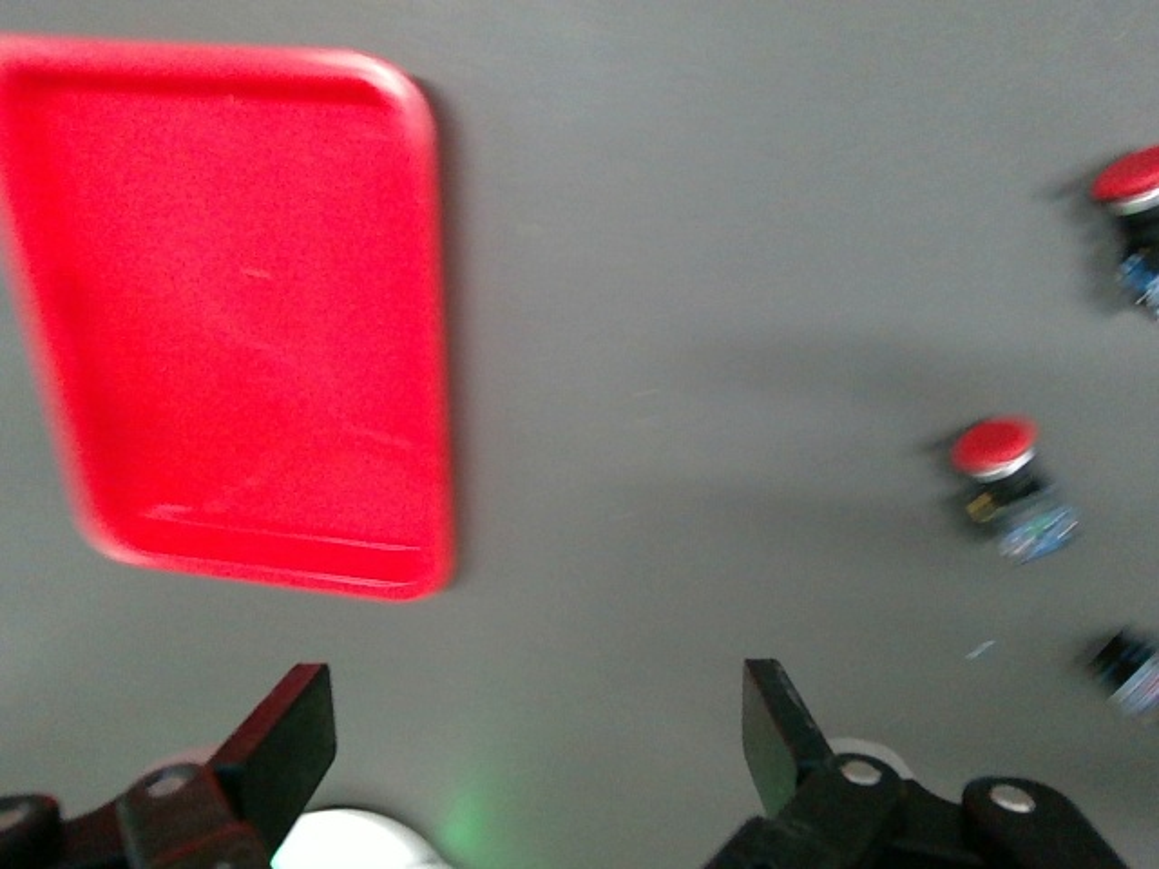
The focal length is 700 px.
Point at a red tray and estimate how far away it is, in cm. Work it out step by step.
Location: (238, 306)
Edges: (227, 46), (227, 578)
Span in the image = 578 − 46 = 532 px
True span ≈ 34.0 cm
Distance = focal length × true span / span in the image = 700 × 34.0 / 532 = 44.7 cm
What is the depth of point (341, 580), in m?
0.485
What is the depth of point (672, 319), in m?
0.408
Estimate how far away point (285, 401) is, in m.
0.465
